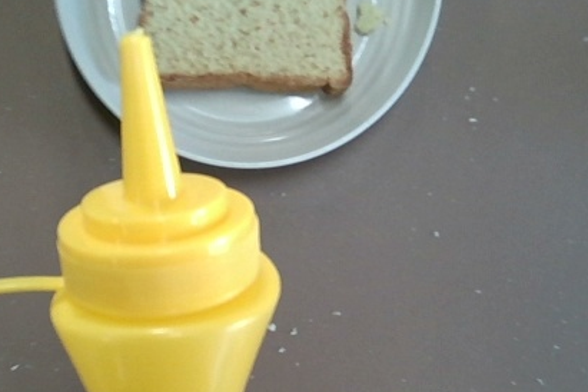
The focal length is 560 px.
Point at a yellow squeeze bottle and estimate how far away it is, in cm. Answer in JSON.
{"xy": [163, 306], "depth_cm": 9.6}
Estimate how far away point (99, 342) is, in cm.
9.6
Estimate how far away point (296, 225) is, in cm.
31.4
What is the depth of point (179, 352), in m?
0.10
